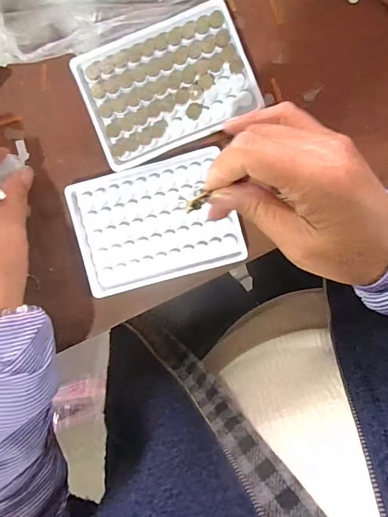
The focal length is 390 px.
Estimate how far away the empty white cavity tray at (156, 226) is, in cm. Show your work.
Edge pixels: (82, 257), (237, 215)
True size ~ 13.2 cm
Size in the image = sqrt((237 - 82)**2 + (257 - 215)**2) = 161 px
Distance from the camera = focal length * true size / size in the image = 390 * 13.2 / 161 = 32.0 cm
